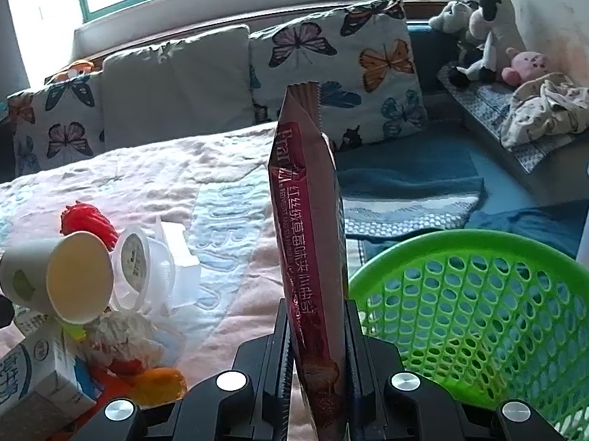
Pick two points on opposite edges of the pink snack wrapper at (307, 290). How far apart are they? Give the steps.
True size ≈ 1.6 cm
Edge pixels: (285, 293), (347, 285)
Apparent size = √((347 − 285)² + (293 − 285)²) = 63 px
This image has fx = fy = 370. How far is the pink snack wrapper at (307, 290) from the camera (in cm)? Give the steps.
Depth = focal length × true size / apparent size = 370 × 1.6 / 63 = 9.4 cm
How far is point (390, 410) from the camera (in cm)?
7.0
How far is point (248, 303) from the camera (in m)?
0.30
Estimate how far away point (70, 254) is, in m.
0.21
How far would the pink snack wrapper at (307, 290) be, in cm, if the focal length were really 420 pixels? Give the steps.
Depth = focal length × true size / apparent size = 420 × 1.6 / 63 = 10.7 cm
